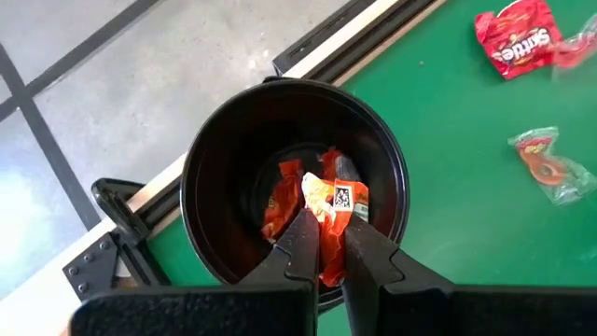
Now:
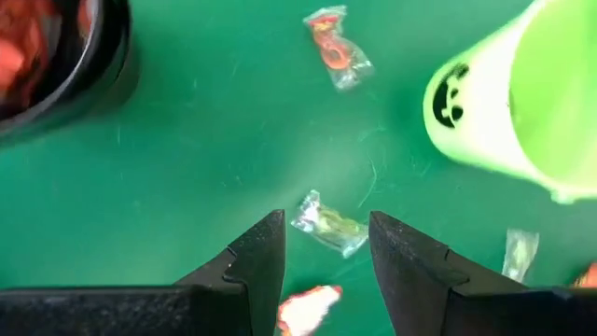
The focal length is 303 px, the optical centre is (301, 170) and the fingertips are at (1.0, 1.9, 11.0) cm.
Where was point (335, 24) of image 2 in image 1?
[548, 145]
